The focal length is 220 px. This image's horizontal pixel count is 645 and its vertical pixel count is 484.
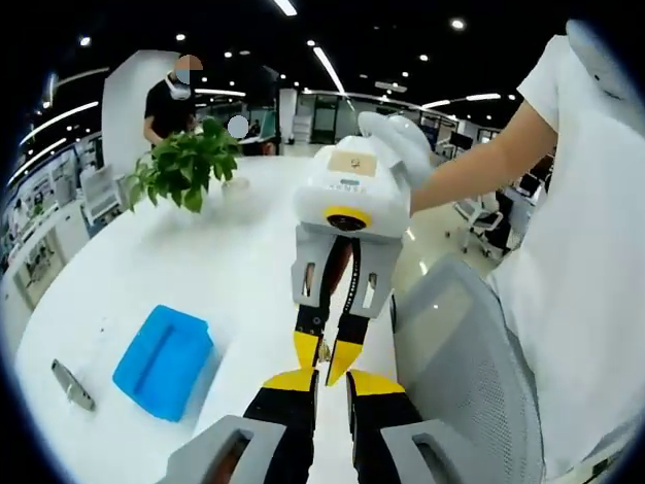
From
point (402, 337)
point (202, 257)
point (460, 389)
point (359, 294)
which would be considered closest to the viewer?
point (359, 294)

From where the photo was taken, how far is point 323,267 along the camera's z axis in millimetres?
161

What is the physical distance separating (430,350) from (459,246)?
7.412ft

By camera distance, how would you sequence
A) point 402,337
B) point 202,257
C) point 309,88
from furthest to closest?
point 309,88 → point 202,257 → point 402,337

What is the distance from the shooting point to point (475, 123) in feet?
13.53

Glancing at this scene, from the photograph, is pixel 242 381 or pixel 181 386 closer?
pixel 181 386

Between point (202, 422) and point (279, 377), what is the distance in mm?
248

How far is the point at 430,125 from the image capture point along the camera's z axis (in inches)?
180.84

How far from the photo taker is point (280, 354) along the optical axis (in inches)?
11.60

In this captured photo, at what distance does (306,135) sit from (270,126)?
428.8cm

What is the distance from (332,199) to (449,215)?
336.0 centimetres

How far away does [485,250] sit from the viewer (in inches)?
75.71

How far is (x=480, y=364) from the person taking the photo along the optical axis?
19.2 centimetres

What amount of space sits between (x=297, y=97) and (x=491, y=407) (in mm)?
6313

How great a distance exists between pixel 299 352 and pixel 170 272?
438mm

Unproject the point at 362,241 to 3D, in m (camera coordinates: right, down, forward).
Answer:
(0.029, 0.000, 0.157)

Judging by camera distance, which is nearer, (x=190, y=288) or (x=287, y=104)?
(x=190, y=288)

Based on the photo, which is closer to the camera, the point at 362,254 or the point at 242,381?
the point at 362,254

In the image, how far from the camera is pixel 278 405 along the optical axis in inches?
2.48

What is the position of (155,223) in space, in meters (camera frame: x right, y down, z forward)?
(-0.613, -0.083, 0.621)

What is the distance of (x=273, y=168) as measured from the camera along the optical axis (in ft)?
4.01

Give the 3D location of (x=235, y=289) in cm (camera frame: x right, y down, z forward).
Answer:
(-17.5, 9.2, 40.1)

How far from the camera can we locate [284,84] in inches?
183.30
